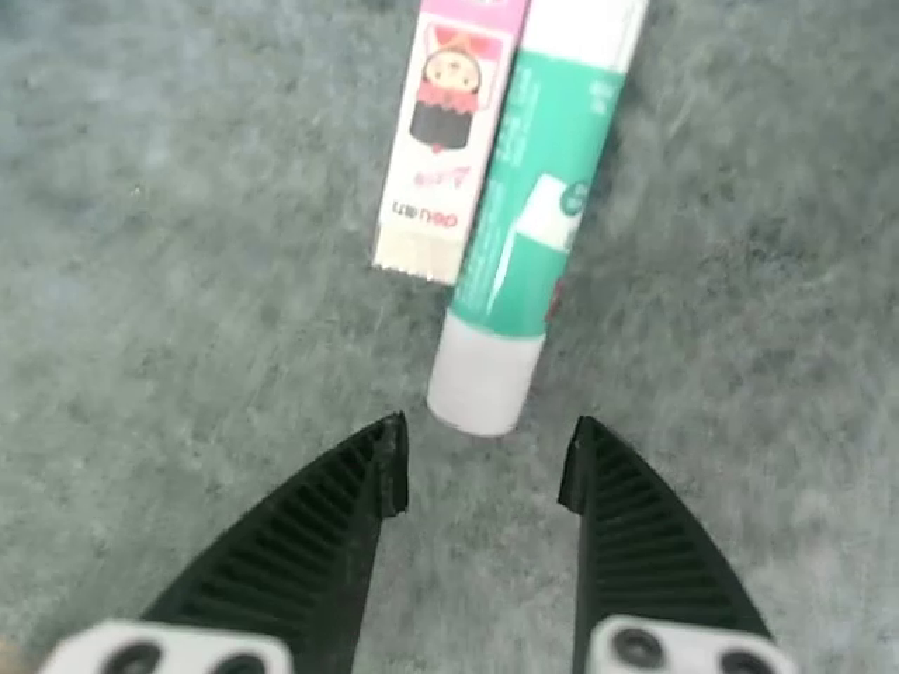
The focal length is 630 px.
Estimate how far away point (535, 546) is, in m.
0.163
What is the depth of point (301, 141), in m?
0.126
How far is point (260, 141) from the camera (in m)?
0.126
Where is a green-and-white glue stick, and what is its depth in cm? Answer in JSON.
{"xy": [576, 52], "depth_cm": 10.5}
